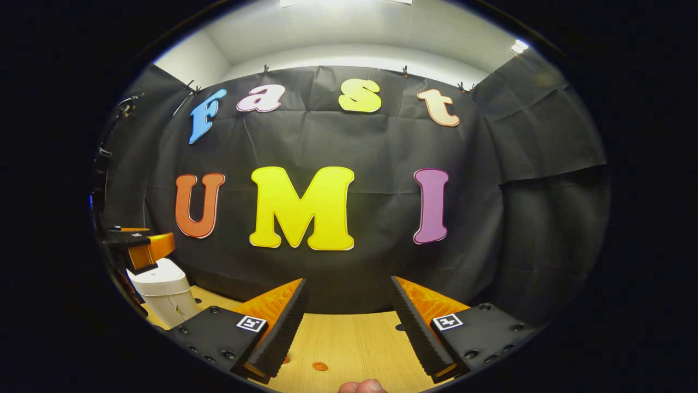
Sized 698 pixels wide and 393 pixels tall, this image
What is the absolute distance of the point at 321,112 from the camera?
63.6 centimetres

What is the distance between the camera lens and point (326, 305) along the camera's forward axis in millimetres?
542

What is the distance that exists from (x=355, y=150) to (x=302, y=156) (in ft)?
0.628

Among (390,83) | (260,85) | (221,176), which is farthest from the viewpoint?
(390,83)

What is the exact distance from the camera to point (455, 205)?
1.942ft

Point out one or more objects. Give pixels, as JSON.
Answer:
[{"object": "tabletop", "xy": [349, 344]}, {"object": "garbage bin", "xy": [163, 292]}]

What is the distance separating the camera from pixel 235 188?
1.724 ft

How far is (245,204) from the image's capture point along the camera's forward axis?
52.2 centimetres

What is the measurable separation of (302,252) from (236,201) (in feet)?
1.014

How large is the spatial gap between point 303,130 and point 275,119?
0.142 metres

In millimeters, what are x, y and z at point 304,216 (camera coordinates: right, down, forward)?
(-142, 52, 532)

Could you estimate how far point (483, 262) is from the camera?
57.0 centimetres

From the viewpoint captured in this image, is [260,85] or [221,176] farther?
[260,85]

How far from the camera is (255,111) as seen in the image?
1.900 ft

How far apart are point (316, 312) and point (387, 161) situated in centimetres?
71.1

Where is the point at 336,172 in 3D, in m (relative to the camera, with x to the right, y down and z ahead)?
(-0.042, -0.109, 0.569)

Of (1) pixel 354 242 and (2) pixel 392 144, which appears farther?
(2) pixel 392 144

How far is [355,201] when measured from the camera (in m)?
0.556
